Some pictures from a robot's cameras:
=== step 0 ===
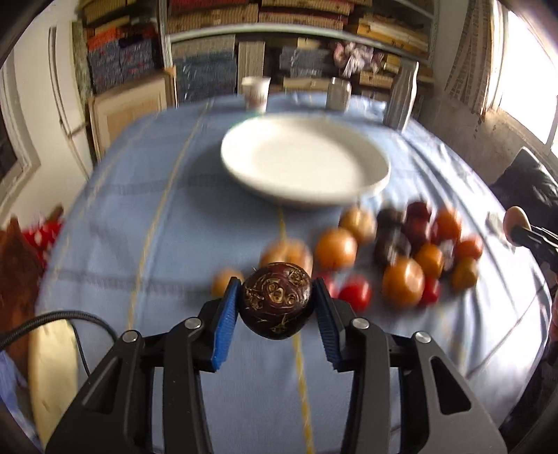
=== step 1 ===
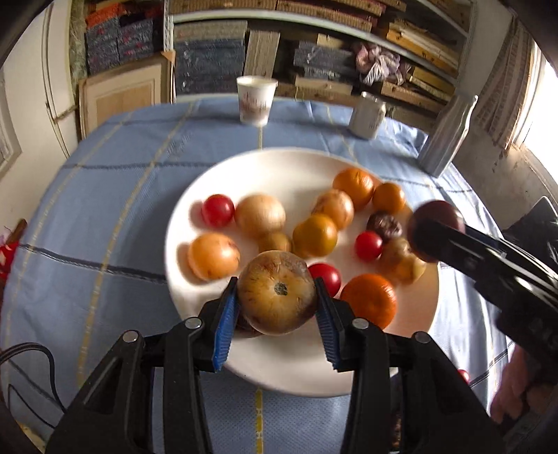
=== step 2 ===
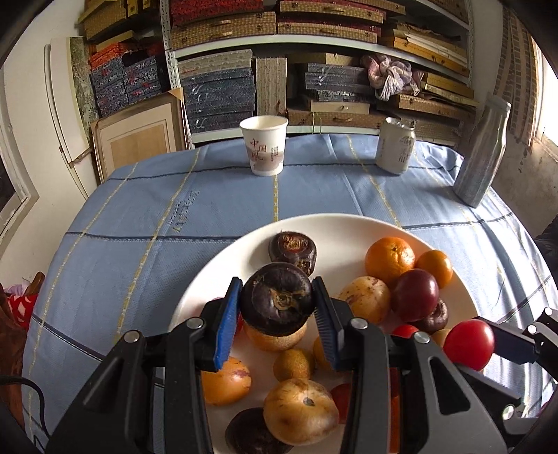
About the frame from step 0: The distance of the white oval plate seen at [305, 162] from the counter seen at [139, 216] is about 9.9 inches.
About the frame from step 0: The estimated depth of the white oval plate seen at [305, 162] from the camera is 12.4 inches.
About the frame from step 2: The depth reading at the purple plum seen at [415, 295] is 4.7 inches.
